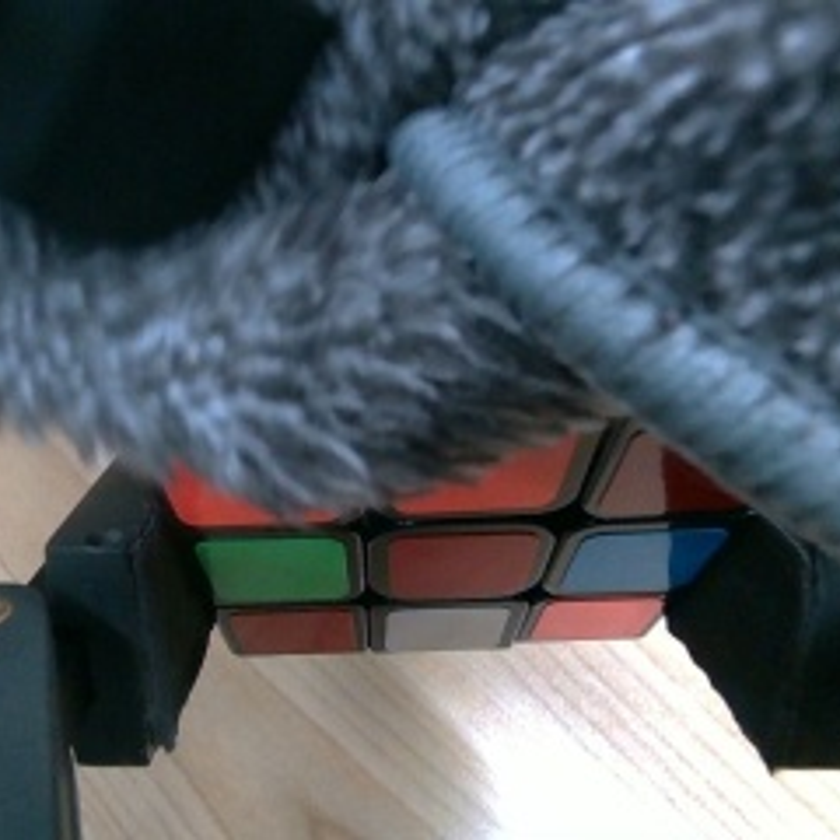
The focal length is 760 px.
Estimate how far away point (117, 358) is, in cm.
6.8
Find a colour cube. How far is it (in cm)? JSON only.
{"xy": [456, 572], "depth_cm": 8.7}
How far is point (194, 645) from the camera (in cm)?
8.6
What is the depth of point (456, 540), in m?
0.082
